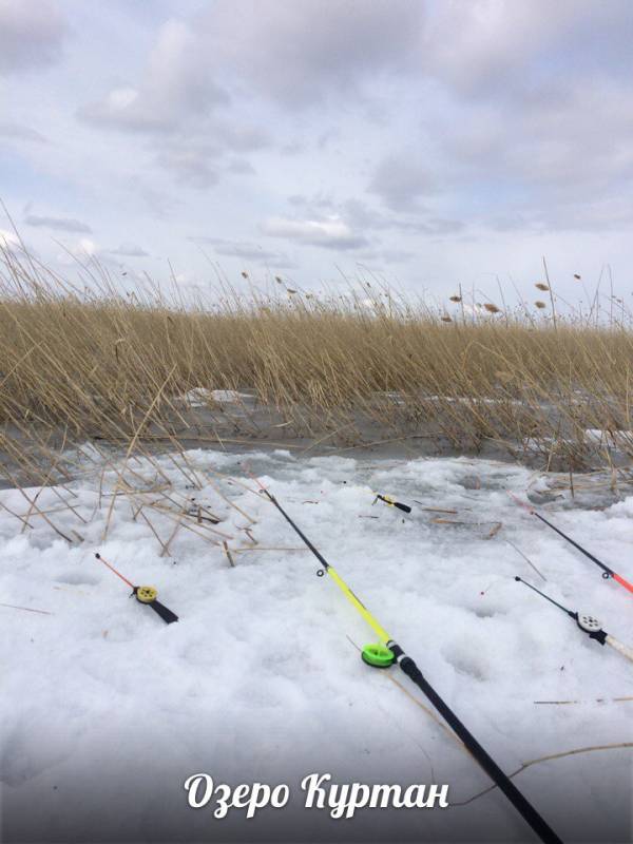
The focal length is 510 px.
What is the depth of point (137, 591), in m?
1.457
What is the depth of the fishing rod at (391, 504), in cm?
209.4
